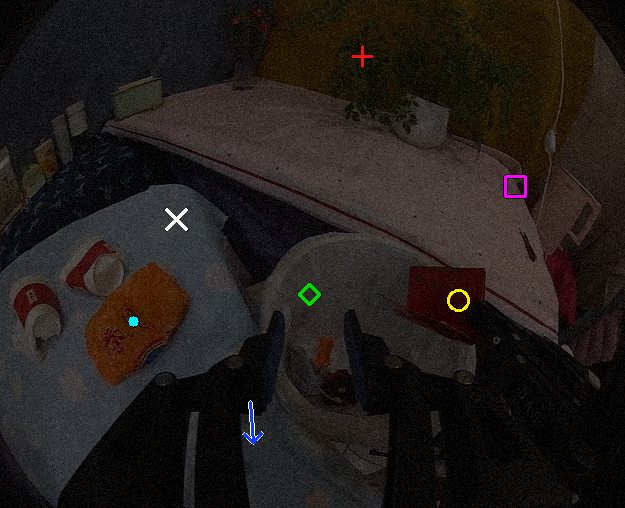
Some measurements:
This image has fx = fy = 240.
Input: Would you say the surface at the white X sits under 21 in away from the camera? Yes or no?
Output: Yes
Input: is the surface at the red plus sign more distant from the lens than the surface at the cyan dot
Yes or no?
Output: Yes
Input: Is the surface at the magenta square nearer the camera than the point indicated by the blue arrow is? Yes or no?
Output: No
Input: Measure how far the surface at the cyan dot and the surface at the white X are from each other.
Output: 6.9 in
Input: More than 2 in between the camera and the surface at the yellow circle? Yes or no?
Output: Yes
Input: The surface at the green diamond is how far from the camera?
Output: 13.3 in
